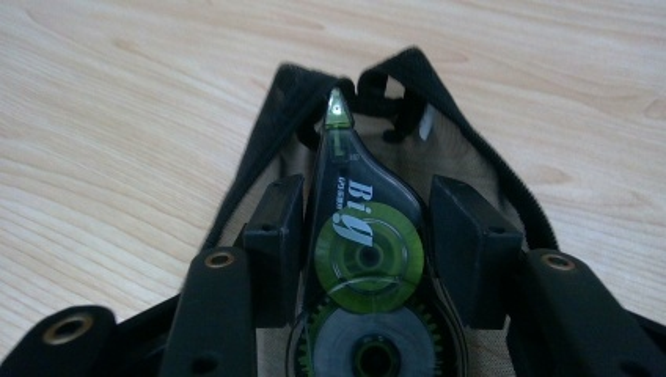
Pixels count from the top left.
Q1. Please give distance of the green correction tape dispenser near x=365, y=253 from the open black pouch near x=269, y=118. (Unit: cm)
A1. 5.3 cm

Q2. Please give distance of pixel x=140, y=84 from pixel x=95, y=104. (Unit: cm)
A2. 3.2 cm

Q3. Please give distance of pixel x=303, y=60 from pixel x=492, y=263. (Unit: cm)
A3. 19.0 cm

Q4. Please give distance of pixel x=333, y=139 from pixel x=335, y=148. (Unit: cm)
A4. 0.3 cm

